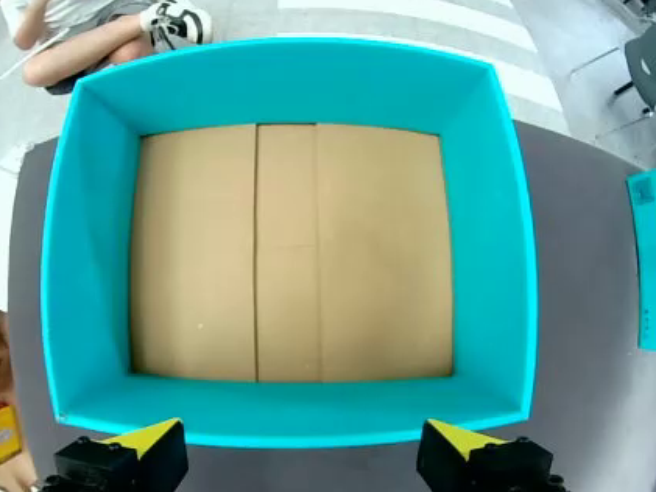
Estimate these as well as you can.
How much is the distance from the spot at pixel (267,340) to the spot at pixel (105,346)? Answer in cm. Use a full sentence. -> Going straight from the spot at pixel (267,340) to the spot at pixel (105,346) covers 16.7 centimetres.
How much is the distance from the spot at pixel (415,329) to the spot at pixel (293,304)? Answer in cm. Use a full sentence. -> Going straight from the spot at pixel (415,329) to the spot at pixel (293,304) covers 13.1 centimetres.
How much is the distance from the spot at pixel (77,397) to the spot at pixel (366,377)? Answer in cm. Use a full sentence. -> Going straight from the spot at pixel (77,397) to the spot at pixel (366,377) covers 28.2 centimetres.
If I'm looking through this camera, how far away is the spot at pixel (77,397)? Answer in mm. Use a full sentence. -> The spot at pixel (77,397) is at a depth of 193 millimetres.
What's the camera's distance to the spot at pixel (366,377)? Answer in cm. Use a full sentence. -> The camera is separated from the spot at pixel (366,377) by 32.0 centimetres.
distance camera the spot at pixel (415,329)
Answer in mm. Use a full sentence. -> The camera is separated from the spot at pixel (415,329) by 333 millimetres.
